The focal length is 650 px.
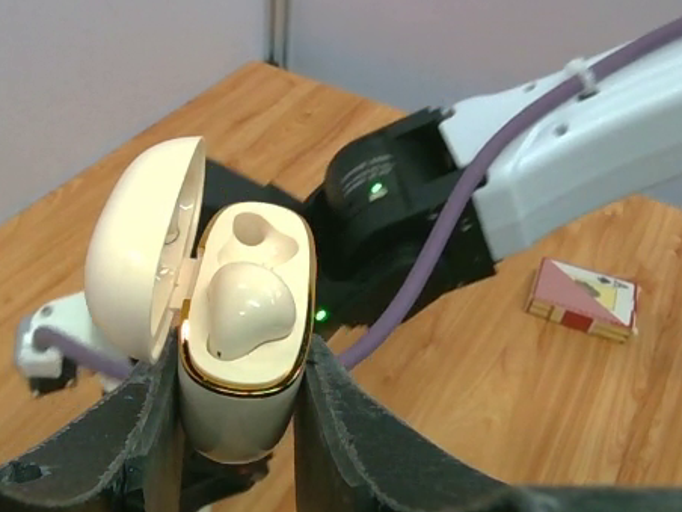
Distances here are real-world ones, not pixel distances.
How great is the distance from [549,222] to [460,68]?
647 millimetres

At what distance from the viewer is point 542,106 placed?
29.6cm

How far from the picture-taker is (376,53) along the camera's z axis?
95.4 centimetres

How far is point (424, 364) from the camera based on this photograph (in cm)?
60.4

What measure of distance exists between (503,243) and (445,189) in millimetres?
39

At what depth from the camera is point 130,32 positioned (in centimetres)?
74.8

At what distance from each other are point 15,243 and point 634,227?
2.236 ft

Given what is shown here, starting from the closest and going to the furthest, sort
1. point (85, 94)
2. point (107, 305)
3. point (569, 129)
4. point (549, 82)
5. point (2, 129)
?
1. point (107, 305)
2. point (569, 129)
3. point (549, 82)
4. point (2, 129)
5. point (85, 94)

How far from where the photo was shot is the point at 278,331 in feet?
0.35

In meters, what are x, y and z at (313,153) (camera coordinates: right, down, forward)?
(-0.038, -0.129, 0.831)

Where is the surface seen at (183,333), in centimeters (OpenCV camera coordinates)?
(-2.7, 1.3, 10.7)

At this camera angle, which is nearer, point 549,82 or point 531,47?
point 549,82

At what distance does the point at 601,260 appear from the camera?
0.73m

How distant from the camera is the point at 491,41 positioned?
0.86 metres

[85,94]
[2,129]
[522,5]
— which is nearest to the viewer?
[2,129]

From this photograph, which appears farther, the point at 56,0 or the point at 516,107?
the point at 56,0

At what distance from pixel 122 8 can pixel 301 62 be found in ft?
1.17

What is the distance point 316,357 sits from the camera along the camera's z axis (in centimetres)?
12.7

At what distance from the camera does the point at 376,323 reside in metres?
0.29

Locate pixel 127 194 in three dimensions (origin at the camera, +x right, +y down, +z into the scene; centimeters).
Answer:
(-3.6, -1.0, 10.5)

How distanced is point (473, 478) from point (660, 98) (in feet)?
0.81

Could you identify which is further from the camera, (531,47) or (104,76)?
(531,47)
